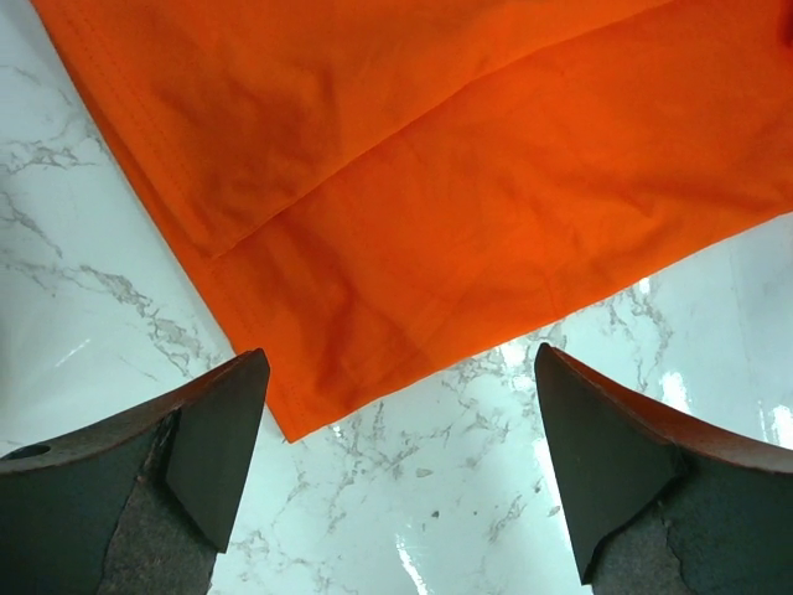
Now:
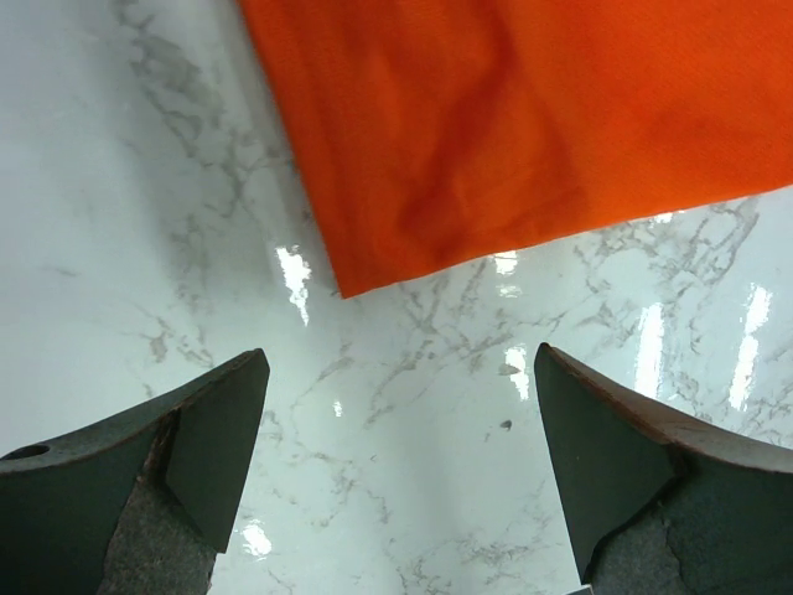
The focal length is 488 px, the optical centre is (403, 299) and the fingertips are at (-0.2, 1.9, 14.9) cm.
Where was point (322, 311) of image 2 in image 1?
[279, 453]
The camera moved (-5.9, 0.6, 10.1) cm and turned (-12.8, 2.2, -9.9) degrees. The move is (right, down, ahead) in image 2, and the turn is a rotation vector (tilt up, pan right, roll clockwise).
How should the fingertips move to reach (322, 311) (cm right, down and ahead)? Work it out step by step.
Match in image 1: (279, 453)
Lens distortion: small
Corrected for the turn = (279, 453) rotated by (12.8, -2.2, 9.9) degrees = (249, 317)
Parallax in x = 249 - 322 = -73 px
Pixels from centre = 249 - 403 = -154 px
Depth = (focal length · move right - pixels from centre · move ahead) / parallax = (488 · (-5.9) - (-154) · 10.1) / (-73) = (-2879.2 - (-1555.4)) / (-73) = -1323.8 / (-73) = 18.1 cm
Right of the camera = (x - centre x) · depth / focal length = (322 - 403) · 18.1 / 488 = -3.0 cm
Down from the camera = (y - centre y) · depth / focal length = (311 - 299) · 18.1 / 488 = 0.4 cm
From the fingertips = (right, down, depth) - fingertips = (-3.0, 0.4, 18.1) - (-0.2, 1.9, 14.9) = (-2.8, -1.5, 3.2) cm
Between the fingers? no
